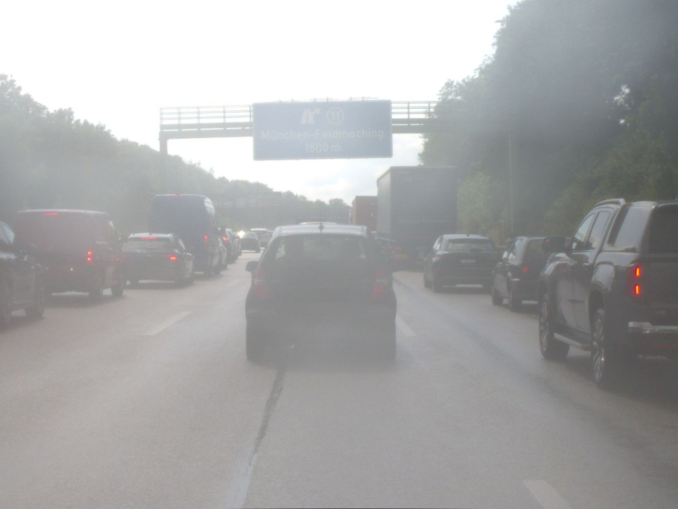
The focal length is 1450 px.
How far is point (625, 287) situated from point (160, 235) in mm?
25939

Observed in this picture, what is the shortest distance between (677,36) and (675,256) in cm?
4971

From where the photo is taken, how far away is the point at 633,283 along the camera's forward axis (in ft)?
42.4

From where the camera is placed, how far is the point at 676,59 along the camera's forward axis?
189 feet

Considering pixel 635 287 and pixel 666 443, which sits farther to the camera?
pixel 635 287

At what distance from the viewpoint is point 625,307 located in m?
12.7

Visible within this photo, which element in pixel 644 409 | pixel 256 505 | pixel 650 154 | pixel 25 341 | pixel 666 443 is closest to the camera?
pixel 256 505

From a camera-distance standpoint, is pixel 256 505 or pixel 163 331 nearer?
pixel 256 505

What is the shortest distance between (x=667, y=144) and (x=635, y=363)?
179 ft

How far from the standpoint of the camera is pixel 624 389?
12759mm

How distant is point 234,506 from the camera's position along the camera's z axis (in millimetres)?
7966

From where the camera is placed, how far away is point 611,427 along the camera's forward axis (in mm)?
11122

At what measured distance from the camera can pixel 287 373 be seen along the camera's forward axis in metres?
15.9

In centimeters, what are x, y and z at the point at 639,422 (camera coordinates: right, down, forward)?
(242, 134, 1169)

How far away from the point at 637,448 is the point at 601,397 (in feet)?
10.5

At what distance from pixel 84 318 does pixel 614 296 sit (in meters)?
13.9

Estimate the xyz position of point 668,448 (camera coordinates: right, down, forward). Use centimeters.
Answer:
(233, 136, 1026)

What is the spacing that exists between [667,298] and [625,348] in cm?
76

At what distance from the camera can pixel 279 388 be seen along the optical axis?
13968 millimetres

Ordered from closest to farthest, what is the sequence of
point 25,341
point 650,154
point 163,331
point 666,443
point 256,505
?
point 256,505
point 666,443
point 25,341
point 163,331
point 650,154

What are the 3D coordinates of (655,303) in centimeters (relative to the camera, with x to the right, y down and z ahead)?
(275, 42, 1259)

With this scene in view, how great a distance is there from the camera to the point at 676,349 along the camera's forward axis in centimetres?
1257

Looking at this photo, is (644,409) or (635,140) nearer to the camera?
(644,409)
